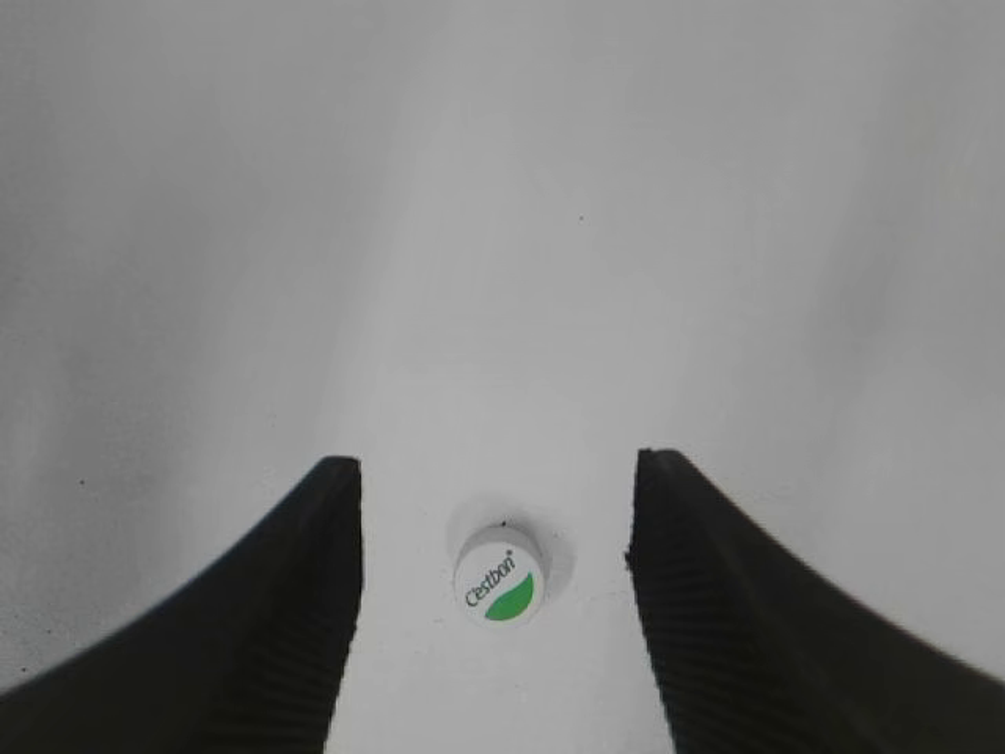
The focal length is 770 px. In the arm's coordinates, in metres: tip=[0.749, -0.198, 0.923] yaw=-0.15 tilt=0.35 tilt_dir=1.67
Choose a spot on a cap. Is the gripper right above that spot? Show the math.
Cap: pixel (500, 580)
Spot straight below the gripper: (528, 388)
Gap right in the picture: about -0.009 m
Gap up in the picture: about -0.062 m
Picture right, in the arm's axes = (cos(yaw), sin(yaw)) = (cos(-0.15), sin(-0.15)) = (0.989, -0.149)
Picture up, in the arm's axes = (-sin(yaw), cos(yaw)) = (0.149, 0.989)
Move = gap right * picture right + gap up * picture up = -0.009 * (0.989, -0.149) + (-0.062) * (0.149, 0.989) = (-0.018, -0.060) m
Target = tip + move = (0.749, -0.198) + (-0.018, -0.060) = (0.731, -0.258) m
Length of the move = sqrt((-0.018)^2 + (-0.060)^2) = 0.063 m
Lined up (within 0.02 m)? 0.063 >= 0.02, so no
